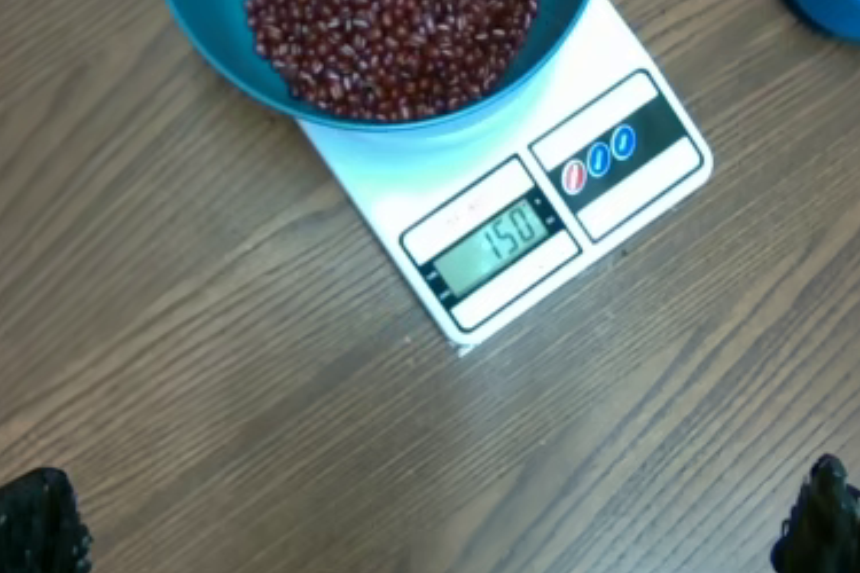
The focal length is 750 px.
Question: How far does the TCP still need to travel forward to reach the level of the white scale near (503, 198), in centimetres?
Answer: The gripper's remaining advance to be level with the white scale is 24.9 cm.

Question: Estimate the left/right move needed to align the gripper with the white scale. Give it in centimetres.
Answer: Centering the tool tip on the white scale calls for a sideways translation of 2.5 cm to the right.

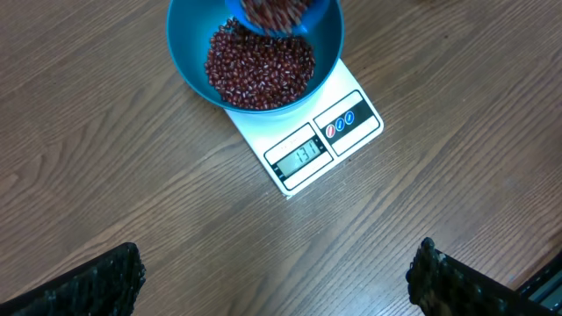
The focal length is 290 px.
Question: How far does the TCP still need to travel forward to reach the level of the blue bowl near (196, 16), in centimetres?
Answer: The gripper's remaining advance to be level with the blue bowl near (196, 16) is 26.8 cm.

Question: Estimate the left/right move needed to align the gripper with the white scale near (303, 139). Give it in centimetres.
Answer: Centering the tool tip on the white scale calls for a sideways translation of 2.5 cm to the right.

